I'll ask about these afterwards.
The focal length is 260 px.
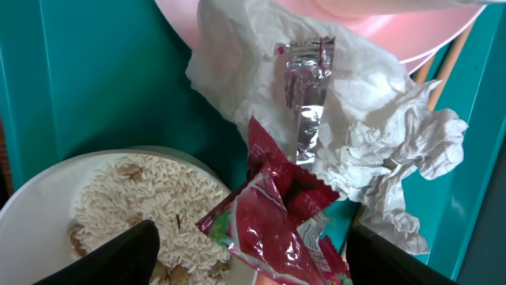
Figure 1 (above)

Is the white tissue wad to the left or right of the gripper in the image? right
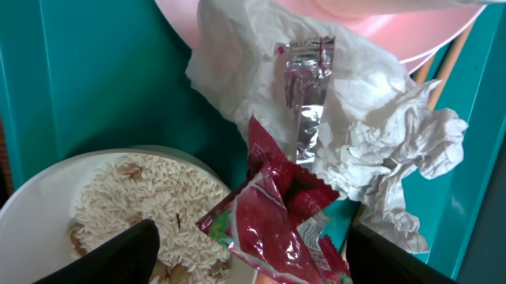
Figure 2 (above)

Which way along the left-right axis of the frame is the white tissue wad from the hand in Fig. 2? right
